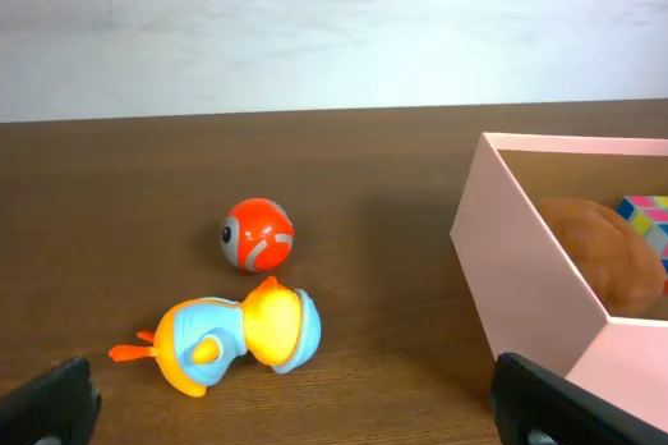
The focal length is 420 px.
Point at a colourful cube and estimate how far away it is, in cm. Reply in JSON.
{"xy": [667, 218], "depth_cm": 30.8}
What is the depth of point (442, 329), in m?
0.30
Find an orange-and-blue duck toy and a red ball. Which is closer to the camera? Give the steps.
Orange-and-blue duck toy: pixel (212, 327), depth: about 23.7 cm
Red ball: pixel (258, 228), depth: about 31.1 cm
Compare the depths: 23.7 < 31.1
Answer: orange-and-blue duck toy
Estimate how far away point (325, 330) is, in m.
0.30
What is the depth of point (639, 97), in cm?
66.4
